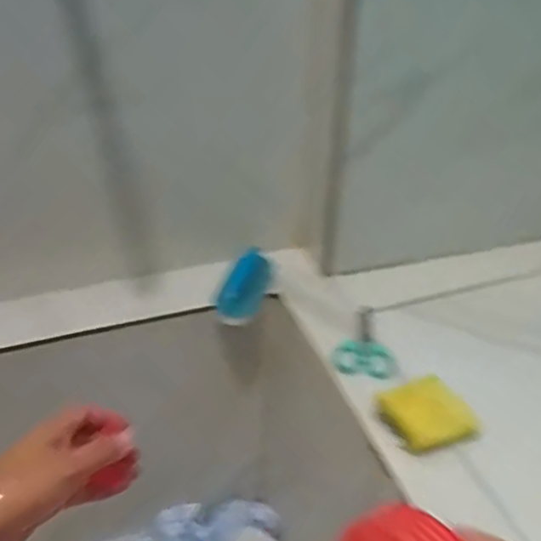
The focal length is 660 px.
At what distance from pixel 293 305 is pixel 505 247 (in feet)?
1.077

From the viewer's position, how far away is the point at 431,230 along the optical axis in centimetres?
89.6

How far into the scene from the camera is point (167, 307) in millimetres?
794

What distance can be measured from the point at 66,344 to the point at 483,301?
519 millimetres

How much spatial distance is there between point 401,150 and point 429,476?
385mm

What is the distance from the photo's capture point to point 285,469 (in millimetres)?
929

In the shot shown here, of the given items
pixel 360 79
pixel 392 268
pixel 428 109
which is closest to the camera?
pixel 360 79

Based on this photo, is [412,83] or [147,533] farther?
[147,533]

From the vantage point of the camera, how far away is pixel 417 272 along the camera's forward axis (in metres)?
0.887

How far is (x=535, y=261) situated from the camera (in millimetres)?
915

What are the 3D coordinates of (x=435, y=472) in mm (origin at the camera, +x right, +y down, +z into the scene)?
(155, 190, 626)

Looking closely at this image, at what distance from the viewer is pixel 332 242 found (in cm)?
83.0

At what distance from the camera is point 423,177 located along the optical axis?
84.8 cm

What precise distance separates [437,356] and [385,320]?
0.249 ft

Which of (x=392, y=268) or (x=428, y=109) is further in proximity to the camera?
(x=392, y=268)

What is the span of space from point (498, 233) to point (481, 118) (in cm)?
17.9

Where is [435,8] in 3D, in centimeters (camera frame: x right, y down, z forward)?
(17.6, -27.9, 72.3)

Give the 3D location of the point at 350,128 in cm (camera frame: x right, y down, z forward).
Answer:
(8.9, -15.8, 74.7)

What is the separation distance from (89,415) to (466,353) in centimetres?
47.7

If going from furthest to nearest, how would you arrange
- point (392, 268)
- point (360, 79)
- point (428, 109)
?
1. point (392, 268)
2. point (428, 109)
3. point (360, 79)

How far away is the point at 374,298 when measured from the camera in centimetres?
83.7

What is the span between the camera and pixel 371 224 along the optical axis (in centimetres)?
84.5

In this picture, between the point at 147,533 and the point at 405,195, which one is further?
the point at 147,533
